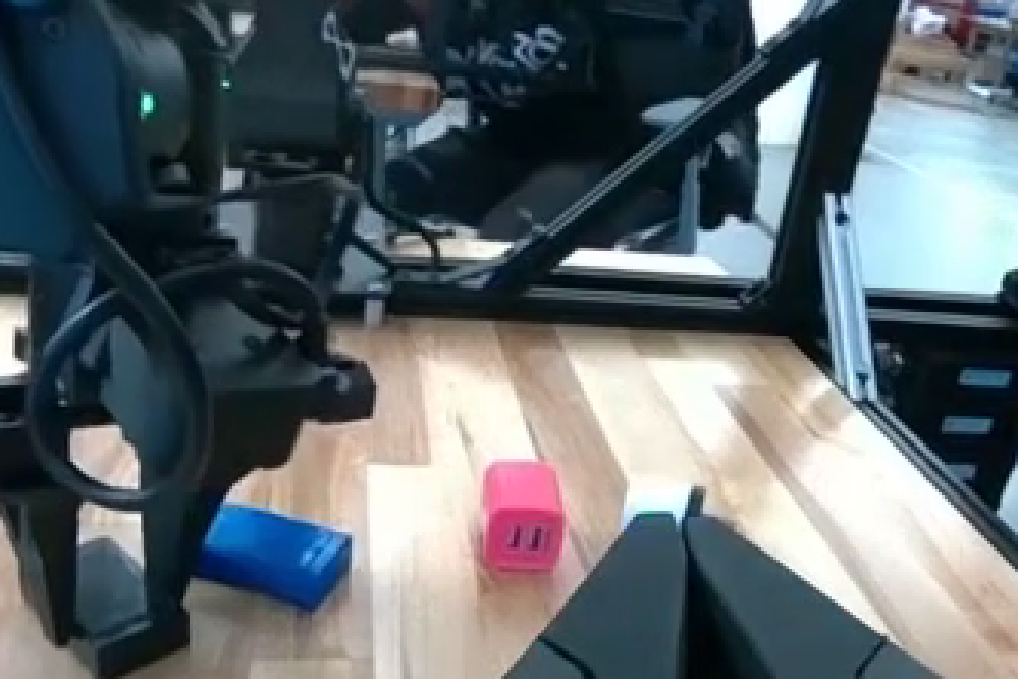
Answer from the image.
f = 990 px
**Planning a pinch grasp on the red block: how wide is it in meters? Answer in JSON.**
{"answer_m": 0.034}

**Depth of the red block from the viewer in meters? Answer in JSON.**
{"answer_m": 0.417}

